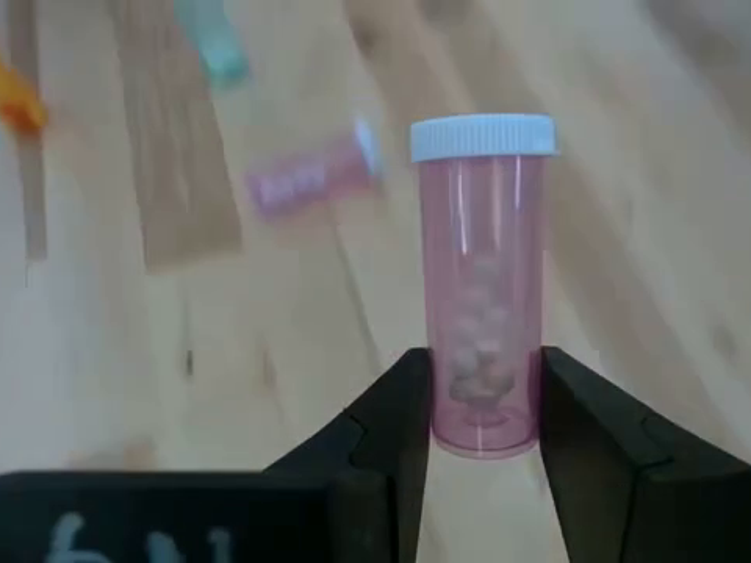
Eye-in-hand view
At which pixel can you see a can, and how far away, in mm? I'd need a view that shows the can, and this one doesn't.
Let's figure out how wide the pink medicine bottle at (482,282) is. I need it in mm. 23 mm, roughly.
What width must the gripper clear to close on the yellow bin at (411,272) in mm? I can't see the yellow bin here.
